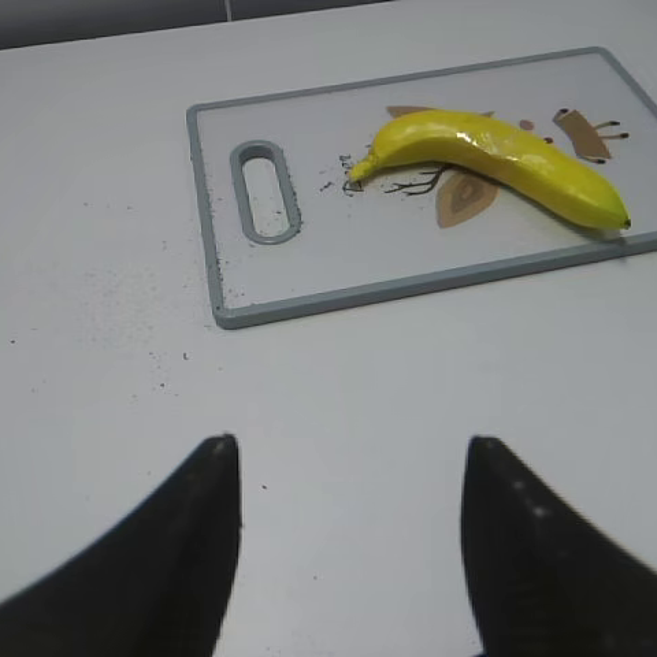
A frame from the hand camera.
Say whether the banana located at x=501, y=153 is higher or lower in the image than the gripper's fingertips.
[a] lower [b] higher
[b]
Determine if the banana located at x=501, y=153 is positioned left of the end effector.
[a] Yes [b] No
[b]
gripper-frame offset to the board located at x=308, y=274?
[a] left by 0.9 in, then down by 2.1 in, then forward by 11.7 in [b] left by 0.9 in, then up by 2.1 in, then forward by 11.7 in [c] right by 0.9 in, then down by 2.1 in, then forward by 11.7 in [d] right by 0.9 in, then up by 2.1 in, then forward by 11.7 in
[a]
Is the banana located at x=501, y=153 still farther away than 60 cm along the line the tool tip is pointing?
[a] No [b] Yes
[a]
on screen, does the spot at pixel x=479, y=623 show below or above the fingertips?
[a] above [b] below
[b]
